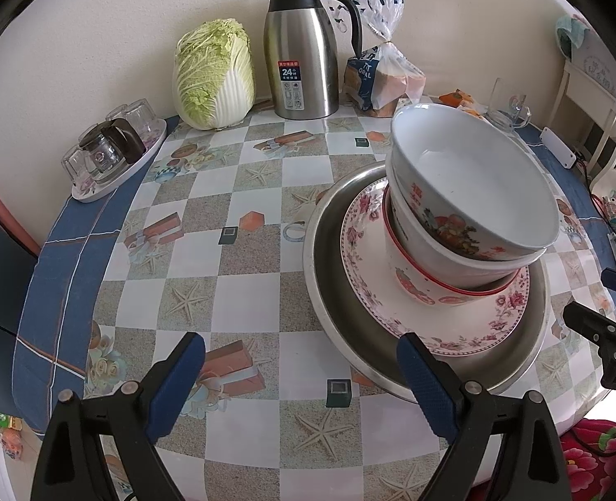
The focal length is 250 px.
What's the depth to the point at (186, 87)?
Answer: 318 mm
Can you tell how far the point at (153, 158) is from the camera?
Answer: 403 mm
How far from the camera would you say the point at (390, 282) is?
Answer: 208 mm
how far away is the point at (218, 168) from the camera in this shot
Answer: 357 mm
I'd like the distance from the camera to the point at (370, 433).
Answer: 163 mm
which of the point at (380, 80) and the point at (426, 235) does the camera see from farther away
Answer: the point at (380, 80)
How far apart, point to point, are the point at (218, 168) and the point at (153, 158)?
Answer: 179 mm
